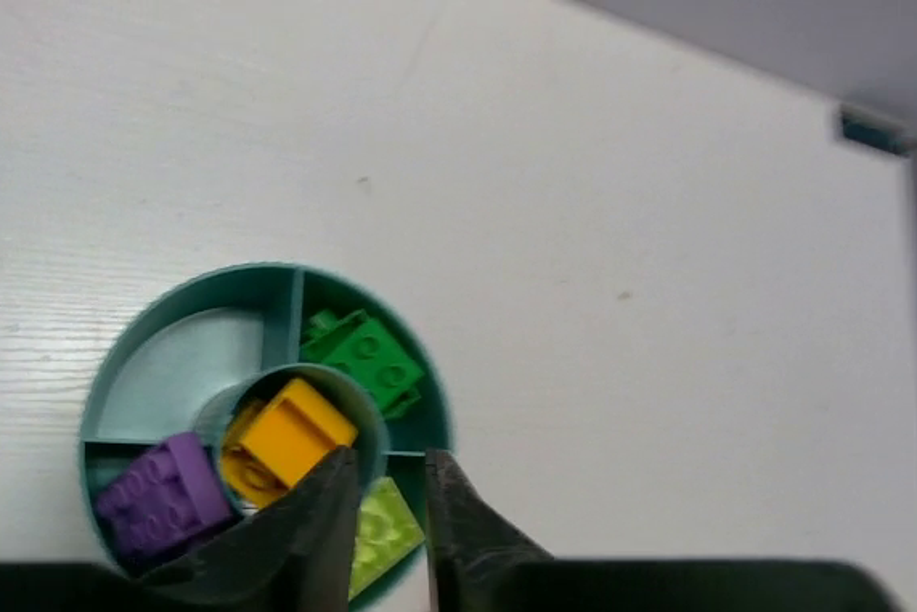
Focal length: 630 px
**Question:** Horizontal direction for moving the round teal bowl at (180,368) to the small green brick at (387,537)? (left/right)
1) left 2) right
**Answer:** 2

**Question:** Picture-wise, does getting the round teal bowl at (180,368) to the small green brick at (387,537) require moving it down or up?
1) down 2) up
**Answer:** 1

